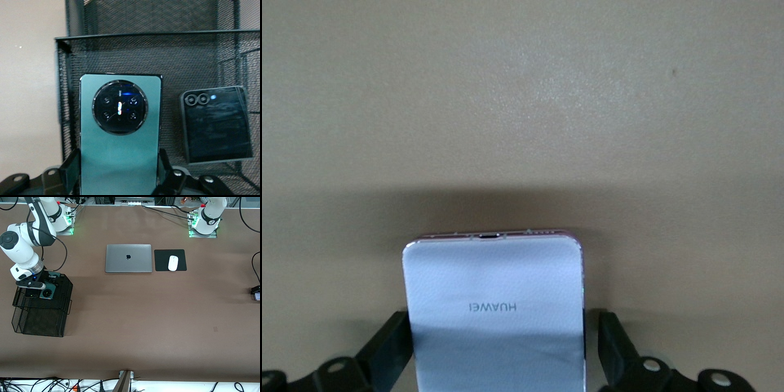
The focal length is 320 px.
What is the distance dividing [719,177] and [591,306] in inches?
3.18

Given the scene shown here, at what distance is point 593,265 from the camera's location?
0.14m

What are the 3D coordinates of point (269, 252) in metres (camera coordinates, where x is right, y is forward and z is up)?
(-0.118, 0.144, -0.024)

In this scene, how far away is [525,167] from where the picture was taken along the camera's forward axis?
0.14 metres

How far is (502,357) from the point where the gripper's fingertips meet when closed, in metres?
0.03

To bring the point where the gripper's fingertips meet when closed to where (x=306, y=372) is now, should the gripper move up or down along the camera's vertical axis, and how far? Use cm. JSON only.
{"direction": "down", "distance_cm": 2.2}

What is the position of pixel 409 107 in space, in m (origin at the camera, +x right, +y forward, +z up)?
(-0.050, 0.134, 0.039)

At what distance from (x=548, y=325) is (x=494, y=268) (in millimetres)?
32

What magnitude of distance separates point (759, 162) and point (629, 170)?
5.6 cm

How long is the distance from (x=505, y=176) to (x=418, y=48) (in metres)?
0.06

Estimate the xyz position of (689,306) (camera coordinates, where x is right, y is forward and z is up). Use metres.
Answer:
(0.076, 0.145, -0.050)

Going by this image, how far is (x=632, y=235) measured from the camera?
0.463ft

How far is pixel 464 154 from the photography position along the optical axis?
0.14 meters

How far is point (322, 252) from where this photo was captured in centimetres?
14.4

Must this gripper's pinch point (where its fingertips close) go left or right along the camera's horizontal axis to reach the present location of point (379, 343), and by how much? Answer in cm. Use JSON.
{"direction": "left", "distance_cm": 4.6}

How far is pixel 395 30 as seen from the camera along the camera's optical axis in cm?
13.0

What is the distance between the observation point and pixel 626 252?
0.14 metres

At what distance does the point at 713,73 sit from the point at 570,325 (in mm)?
120

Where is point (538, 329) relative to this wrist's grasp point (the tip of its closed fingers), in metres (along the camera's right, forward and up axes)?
(0.016, -0.036, 0.009)

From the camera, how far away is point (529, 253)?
125 mm

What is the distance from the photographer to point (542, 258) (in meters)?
0.12

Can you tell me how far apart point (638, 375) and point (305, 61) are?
17.5 centimetres
